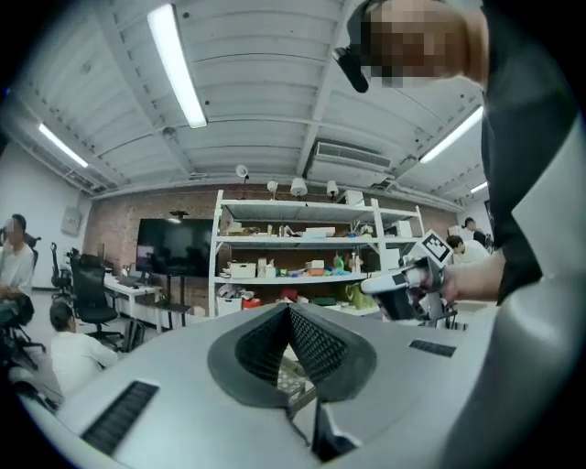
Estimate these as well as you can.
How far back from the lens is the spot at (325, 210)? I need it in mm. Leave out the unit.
1718

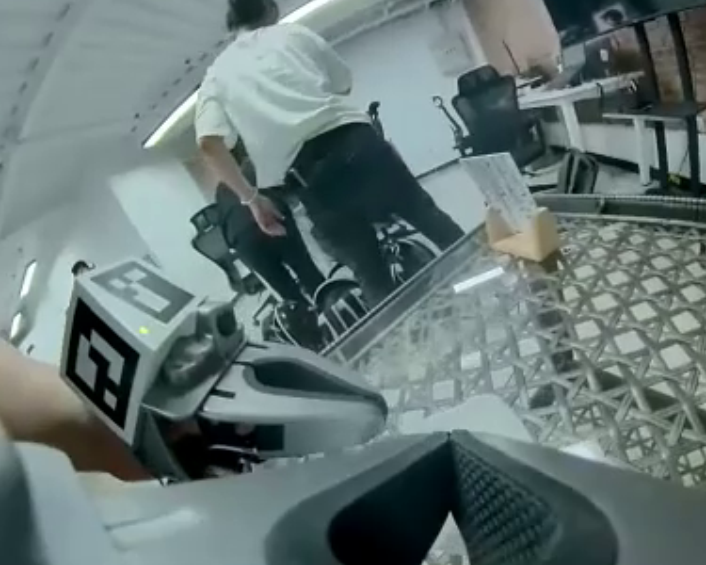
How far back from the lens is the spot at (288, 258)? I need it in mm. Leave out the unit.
1611

